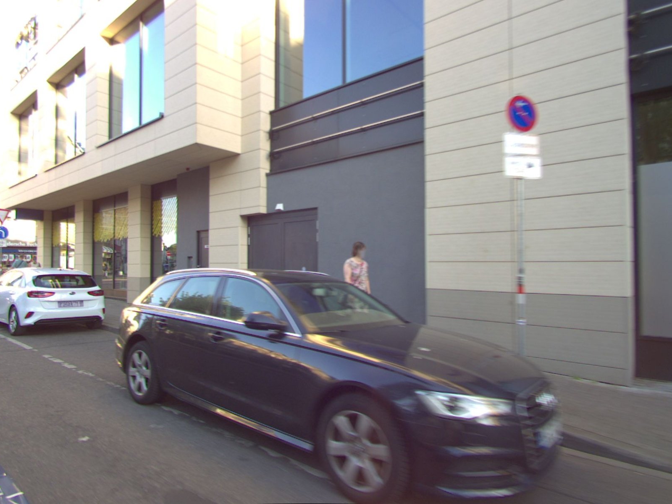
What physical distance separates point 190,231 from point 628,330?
32.7 ft

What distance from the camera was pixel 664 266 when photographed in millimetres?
5413

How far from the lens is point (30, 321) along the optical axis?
831 cm

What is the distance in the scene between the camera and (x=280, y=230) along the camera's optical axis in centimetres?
931

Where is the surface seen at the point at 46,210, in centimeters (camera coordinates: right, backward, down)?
(-1337, -1863, -185)

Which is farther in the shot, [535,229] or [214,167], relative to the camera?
[214,167]

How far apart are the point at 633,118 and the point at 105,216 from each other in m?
16.4

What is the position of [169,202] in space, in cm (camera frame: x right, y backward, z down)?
(-514, -1266, -150)

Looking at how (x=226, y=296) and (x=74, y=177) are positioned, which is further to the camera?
(x=74, y=177)

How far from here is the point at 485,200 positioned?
6310mm

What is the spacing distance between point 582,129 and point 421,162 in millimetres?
2363

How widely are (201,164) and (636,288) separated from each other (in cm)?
944

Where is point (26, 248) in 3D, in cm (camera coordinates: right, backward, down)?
(-2899, -3759, -26)

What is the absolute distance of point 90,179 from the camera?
12427mm

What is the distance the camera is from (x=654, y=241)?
18.0 feet

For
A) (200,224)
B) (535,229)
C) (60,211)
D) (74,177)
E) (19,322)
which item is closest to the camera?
(535,229)

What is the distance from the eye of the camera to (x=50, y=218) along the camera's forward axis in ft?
64.1

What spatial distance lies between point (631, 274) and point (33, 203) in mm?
19625

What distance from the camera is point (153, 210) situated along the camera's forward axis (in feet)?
44.2

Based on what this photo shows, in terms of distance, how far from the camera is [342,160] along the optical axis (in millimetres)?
8239

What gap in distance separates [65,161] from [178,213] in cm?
753

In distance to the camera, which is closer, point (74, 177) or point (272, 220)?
point (272, 220)

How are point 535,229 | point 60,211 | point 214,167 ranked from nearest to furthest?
point 535,229, point 214,167, point 60,211
